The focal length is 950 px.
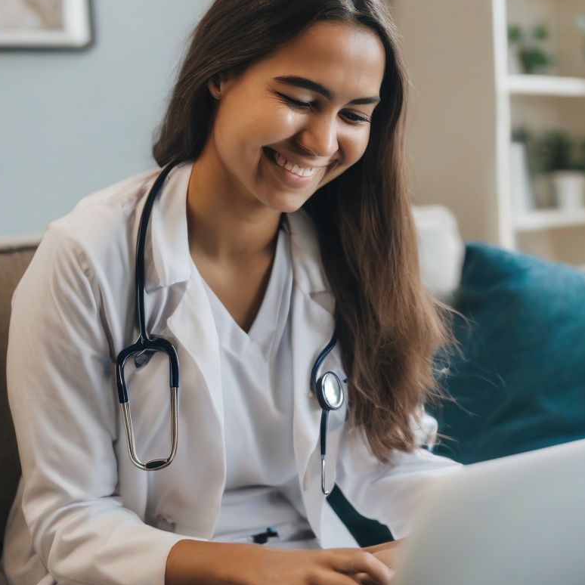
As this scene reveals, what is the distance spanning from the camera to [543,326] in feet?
5.65

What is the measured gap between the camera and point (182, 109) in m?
1.25

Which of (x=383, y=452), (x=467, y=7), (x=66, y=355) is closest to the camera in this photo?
(x=66, y=355)

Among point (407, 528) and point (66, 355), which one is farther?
point (407, 528)

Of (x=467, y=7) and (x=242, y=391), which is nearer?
(x=242, y=391)

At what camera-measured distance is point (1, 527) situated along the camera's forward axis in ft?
4.30

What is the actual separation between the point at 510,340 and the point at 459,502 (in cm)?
106

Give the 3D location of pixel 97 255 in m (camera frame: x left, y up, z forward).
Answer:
(0.23, 0.04, 1.13)

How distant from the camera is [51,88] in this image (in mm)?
2138

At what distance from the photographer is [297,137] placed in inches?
46.1

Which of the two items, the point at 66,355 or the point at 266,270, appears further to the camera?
the point at 266,270

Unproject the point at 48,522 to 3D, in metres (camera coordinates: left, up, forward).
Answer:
(0.28, -0.27, 1.08)

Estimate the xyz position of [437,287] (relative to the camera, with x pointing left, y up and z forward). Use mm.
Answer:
(-283, 9, 1857)

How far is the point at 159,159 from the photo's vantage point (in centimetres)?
133

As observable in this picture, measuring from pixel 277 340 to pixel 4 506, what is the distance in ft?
1.45

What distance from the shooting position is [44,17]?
2.09 m

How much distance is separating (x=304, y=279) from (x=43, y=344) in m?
0.40

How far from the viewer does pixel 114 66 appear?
88.2 inches

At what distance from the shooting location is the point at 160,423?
45.3 inches

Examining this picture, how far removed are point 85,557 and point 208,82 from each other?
1.97ft

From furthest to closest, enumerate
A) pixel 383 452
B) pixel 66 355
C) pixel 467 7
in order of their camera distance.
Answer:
pixel 467 7
pixel 383 452
pixel 66 355

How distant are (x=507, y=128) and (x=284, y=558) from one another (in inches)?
77.2

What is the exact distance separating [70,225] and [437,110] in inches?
72.0
